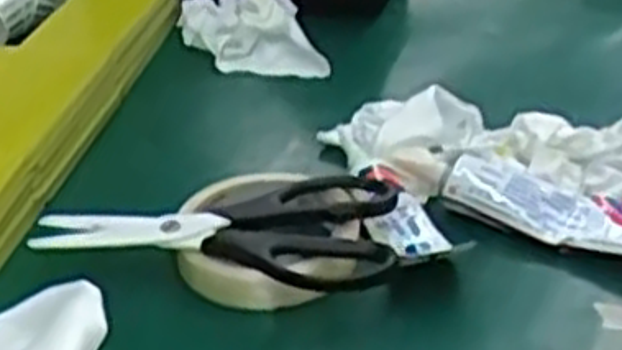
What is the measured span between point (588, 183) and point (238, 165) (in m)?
0.22

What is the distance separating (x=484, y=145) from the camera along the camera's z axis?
0.67m

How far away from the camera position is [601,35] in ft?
2.74

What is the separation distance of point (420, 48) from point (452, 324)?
1.108 feet

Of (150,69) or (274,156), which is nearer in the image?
(274,156)

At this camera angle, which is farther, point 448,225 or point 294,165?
point 294,165

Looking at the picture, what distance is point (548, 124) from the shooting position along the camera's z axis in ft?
2.15

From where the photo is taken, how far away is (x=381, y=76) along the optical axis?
0.83m

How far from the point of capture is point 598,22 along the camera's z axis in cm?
85.5

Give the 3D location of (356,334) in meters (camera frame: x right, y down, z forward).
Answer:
(0.022, 0.076, 0.540)

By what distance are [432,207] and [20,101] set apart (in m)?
0.28

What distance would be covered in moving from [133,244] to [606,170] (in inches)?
10.61

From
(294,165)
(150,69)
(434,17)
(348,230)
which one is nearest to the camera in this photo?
(348,230)

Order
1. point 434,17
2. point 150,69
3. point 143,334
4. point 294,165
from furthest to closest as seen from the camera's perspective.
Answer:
point 434,17 > point 150,69 > point 294,165 > point 143,334

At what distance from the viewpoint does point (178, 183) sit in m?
0.72

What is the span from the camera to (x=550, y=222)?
597 millimetres

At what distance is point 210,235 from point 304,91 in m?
0.23

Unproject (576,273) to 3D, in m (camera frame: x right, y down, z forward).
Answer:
(0.135, 0.050, 0.586)

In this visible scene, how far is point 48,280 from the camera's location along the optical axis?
0.57m

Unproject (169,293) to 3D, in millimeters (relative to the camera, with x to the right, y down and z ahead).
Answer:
(-72, 60, 571)

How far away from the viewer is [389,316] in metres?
0.55

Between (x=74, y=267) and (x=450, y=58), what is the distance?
356 mm
